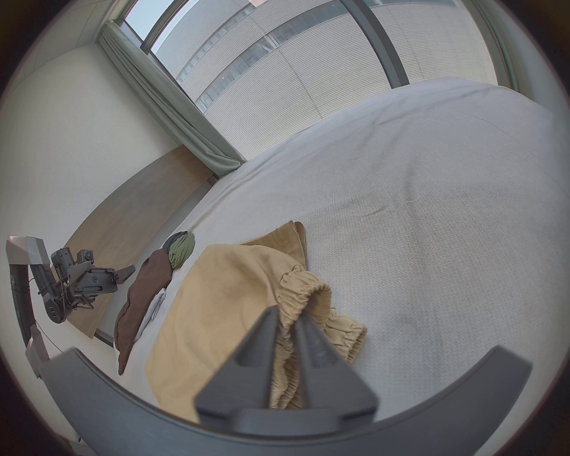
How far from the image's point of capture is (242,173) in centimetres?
81.5

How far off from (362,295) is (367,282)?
1.0 cm

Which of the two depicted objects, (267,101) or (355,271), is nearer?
(355,271)

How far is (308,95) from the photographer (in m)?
0.868

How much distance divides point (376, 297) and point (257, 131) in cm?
132.0

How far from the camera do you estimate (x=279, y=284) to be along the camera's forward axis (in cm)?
9.1

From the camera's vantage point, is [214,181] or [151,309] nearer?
[151,309]

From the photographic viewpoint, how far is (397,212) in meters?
0.127

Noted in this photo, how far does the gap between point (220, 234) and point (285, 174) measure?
220mm

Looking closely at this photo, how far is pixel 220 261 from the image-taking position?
0.167 metres

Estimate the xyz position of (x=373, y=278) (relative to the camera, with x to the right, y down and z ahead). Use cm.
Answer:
(6.8, 3.7, 10.4)

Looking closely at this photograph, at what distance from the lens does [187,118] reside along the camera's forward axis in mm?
907

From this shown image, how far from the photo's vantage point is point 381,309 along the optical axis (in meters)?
0.086

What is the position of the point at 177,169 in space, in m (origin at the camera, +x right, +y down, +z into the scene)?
(-0.840, -0.474, 1.019)

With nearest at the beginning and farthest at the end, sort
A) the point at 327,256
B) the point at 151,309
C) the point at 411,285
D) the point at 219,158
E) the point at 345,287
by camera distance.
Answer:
the point at 411,285 < the point at 345,287 < the point at 327,256 < the point at 151,309 < the point at 219,158

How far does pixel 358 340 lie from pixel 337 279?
0.053 meters

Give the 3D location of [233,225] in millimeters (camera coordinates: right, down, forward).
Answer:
(-114, -9, 343)

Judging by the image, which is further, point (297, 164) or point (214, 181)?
point (214, 181)

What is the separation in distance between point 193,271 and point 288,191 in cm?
22.1

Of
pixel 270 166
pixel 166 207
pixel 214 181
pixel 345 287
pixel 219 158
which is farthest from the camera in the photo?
pixel 214 181

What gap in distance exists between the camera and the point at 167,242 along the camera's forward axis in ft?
1.606

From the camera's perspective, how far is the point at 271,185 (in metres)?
0.381

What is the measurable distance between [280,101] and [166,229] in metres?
1.208
